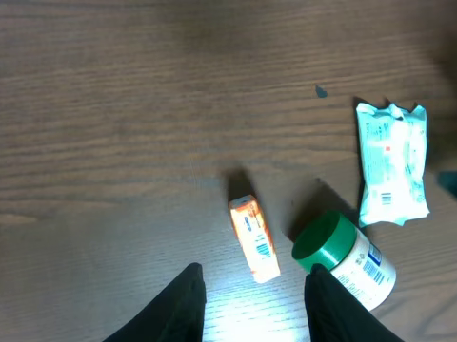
1. To separate the green-lidded jar at (x=341, y=256) from the gripper, is it good advice to move the green-lidded jar at (x=341, y=256) toward the camera image's right?
A. yes
B. no
A.
2. Where should a robot be, right or left of the green-lidded jar at (x=341, y=256), to pull it away from the side edge of the picture it's nearest?
A. right
B. left
B.
